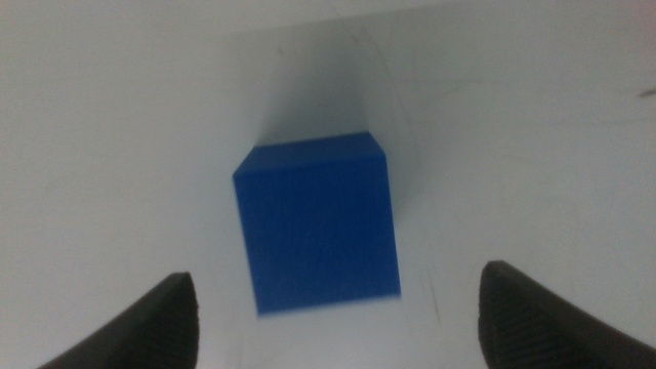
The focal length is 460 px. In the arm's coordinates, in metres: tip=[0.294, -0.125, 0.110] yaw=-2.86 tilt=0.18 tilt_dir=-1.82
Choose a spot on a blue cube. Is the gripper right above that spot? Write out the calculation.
Blue cube: pixel (319, 226)
Spot straight below the gripper: (332, 264)
Offset right in the picture ≈ -0.004 m
Offset up in the picture ≈ 0.013 m
Picture right, in the arm's axes = (cos(yaw), sin(yaw)) = (cos(-2.86), sin(-2.86)) = (-0.961, -0.278)
Picture up, in the arm's axes = (-sin(yaw), cos(yaw)) = (0.278, -0.961)
Move = offset right · picture right + offset up · picture up = -0.004 · (-0.961, -0.278) + 0.013 · (0.278, -0.961) = (0.007, -0.011) m
Target = tip + move = (0.294, -0.125) + (0.007, -0.011) = (0.301, -0.136) m
Distance to move = √(0.007² + (-0.011)²) = 0.013 m
Lined up (within 0.02 m)? 0.013 < 0.02, so yes
